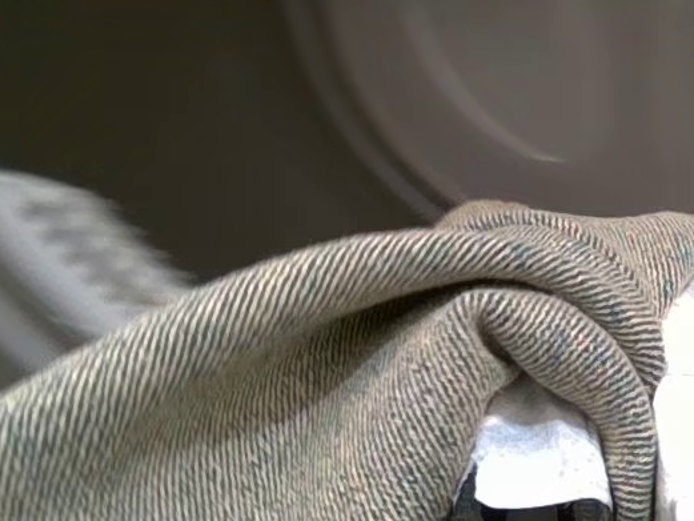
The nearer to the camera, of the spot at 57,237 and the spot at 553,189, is the spot at 57,237.
